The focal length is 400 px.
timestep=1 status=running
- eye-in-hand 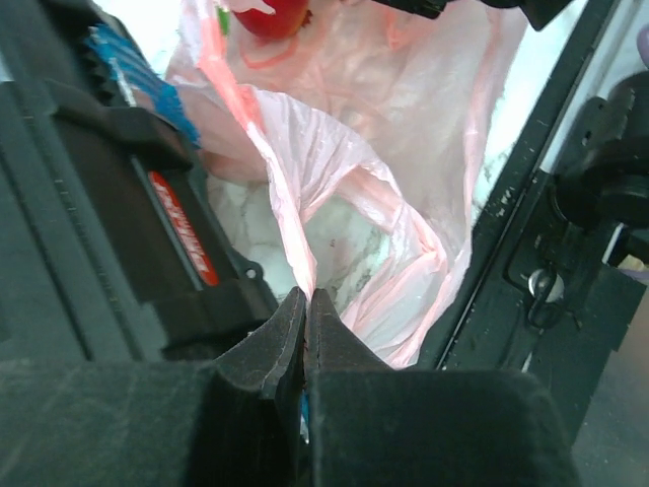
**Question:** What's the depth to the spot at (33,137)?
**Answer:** 174 millimeters

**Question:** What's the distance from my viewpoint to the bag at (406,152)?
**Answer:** 381 millimeters

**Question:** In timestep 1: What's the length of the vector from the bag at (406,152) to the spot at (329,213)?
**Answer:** 95 millimeters

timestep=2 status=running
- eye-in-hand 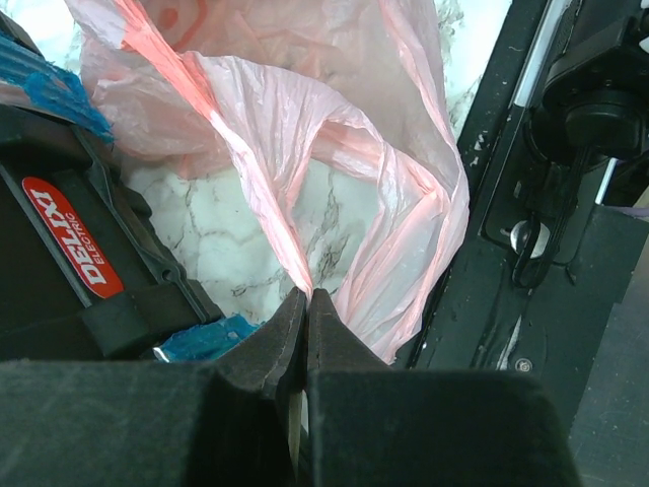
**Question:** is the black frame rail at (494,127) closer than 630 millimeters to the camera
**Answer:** yes

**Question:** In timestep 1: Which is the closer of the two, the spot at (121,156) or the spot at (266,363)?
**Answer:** the spot at (266,363)

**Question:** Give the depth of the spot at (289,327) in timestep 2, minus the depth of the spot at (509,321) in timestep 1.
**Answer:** -247 millimeters

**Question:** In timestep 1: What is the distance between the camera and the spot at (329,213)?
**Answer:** 374 millimeters

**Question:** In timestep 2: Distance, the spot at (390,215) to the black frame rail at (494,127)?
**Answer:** 202 millimeters

